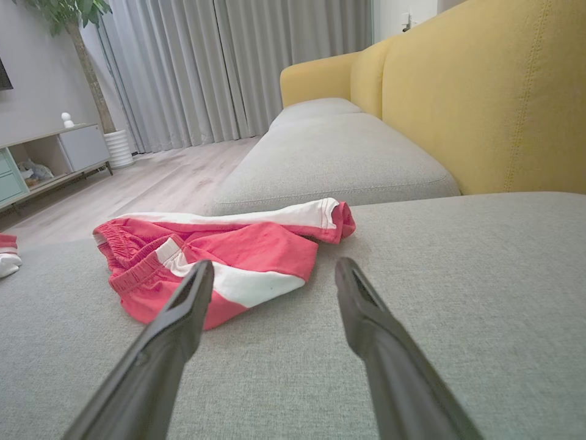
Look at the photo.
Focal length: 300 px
### From this vantage point, how far off is the point at 201,74?
347.7cm

### How do the point at 17,273 and the point at 255,51 compare, which is closer to the camera?
the point at 17,273

### whether the point at 287,388 is farther from the viewer than the point at 18,164
nope

### In terms of distance to the camera, which is greater: the point at 188,257 or the point at 435,399?
the point at 188,257

### how far between the point at 435,399 and the point at 255,51
383.7cm

### how far away is the point at 201,74 from the point at 18,164
208.5cm

